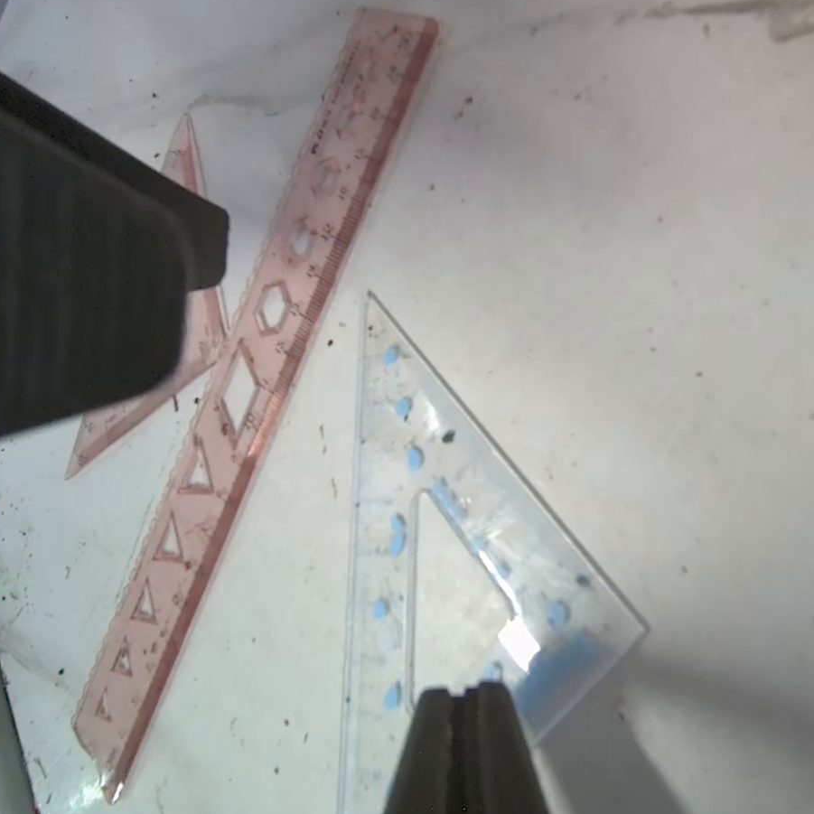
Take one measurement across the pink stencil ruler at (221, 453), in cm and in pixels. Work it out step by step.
True size ~ 20.8 cm
Opposite edges: (97, 760), (401, 13)
Apparent size = sqrt((401 - 97)**2 + (760 - 13)**2) = 806 px
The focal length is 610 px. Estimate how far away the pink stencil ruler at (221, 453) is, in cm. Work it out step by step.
Depth = focal length * true size / apparent size = 610 * 20.8 / 806 = 15.7 cm
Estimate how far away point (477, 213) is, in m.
0.13
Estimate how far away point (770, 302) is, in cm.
9.7
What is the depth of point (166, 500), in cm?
17.5
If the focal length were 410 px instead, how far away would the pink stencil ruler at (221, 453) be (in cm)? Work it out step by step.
Depth = focal length * true size / apparent size = 410 * 20.8 / 806 = 10.6 cm
